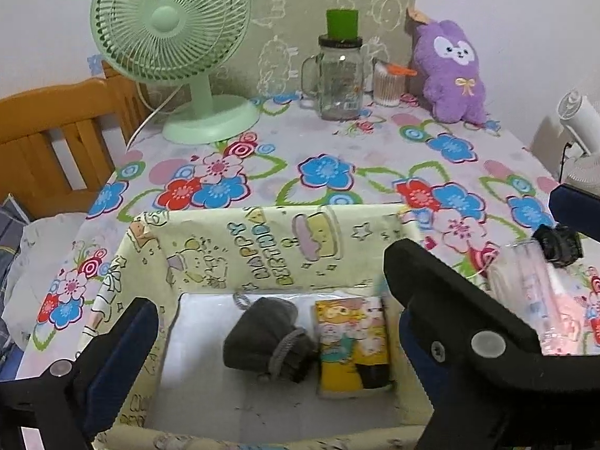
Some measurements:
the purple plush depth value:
47.9 cm
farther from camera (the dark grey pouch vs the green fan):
the green fan
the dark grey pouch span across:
5.9 cm
